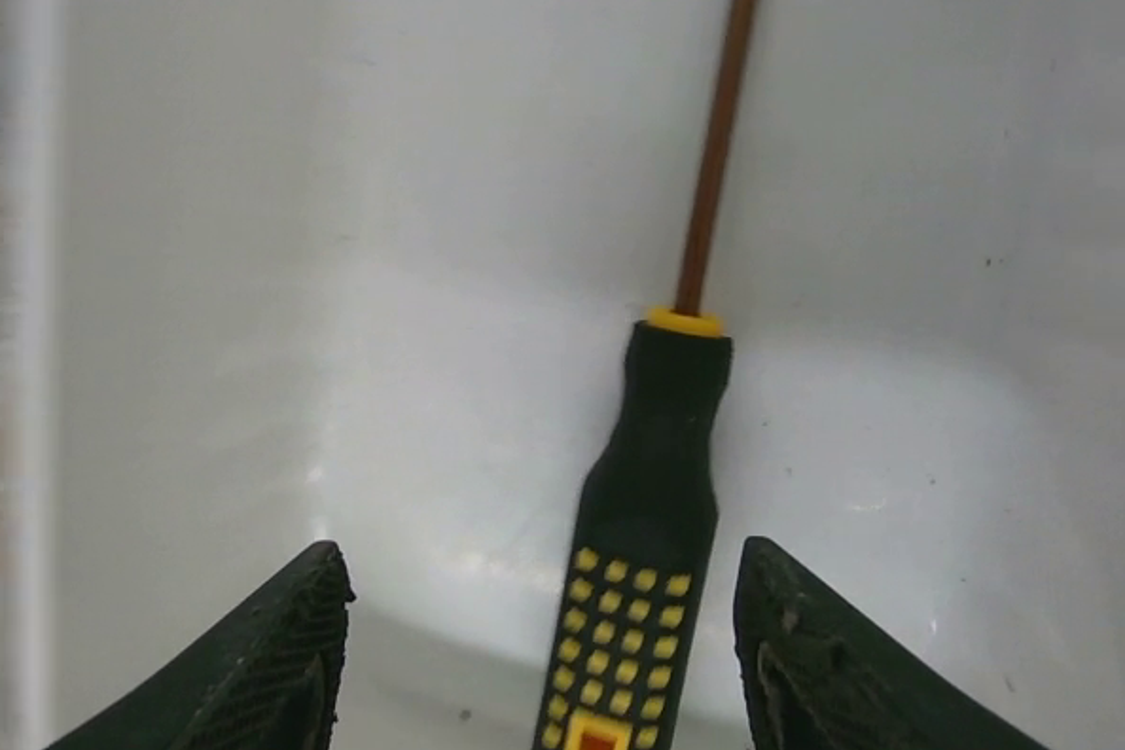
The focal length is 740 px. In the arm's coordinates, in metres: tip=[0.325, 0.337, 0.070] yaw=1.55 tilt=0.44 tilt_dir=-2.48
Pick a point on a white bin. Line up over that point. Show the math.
White bin: at (360, 110)
Where the gripper would land: (601, 485)
Error right in the image: about -0.056 m
Error up in the image: about 0.070 m
Image right, in the arm's axes = (cos(yaw), sin(yaw)) = (cos(1.55), sin(1.55)) = (0.021, 1.000)
Image up, in the arm's axes = (-sin(yaw), cos(yaw)) = (-1.000, 0.021)
Move = error right * image right + error up * image up = -0.056 * (0.021, 1.000) + 0.070 * (-1.000, 0.021) = (-0.071, -0.055) m
Target = tip + move = (0.325, 0.337) + (-0.071, -0.055) = (0.254, 0.282) m
Distance to move = sqrt((-0.071)^2 + (-0.055)^2) = 0.090 m
Already lined up (within 0.02 m)? 0.090 >= 0.02, so no
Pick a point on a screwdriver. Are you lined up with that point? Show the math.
Screwdriver: at (646, 502)
Where the gripper would land: (601, 485)
Error right in the image: about 0.008 m
Error up in the image: about -0.003 m
Image right, in the arm's axes = (cos(yaw), sin(yaw)) = (cos(1.55), sin(1.55)) = (0.021, 1.000)
Image up, in the arm's axes = (-sin(yaw), cos(yaw)) = (-1.000, 0.021)
Move = error right * image right + error up * image up = 0.008 * (0.021, 1.000) + (-0.003) * (-1.000, 0.021) = (0.003, 0.008) m
Target = tip + move = (0.325, 0.337) + (0.003, 0.008) = (0.328, 0.345) m
Distance to move = sqrt(0.003^2 + 0.008^2) = 0.009 m
Lined up (within 0.02 m)? 0.009 < 0.02, so yes
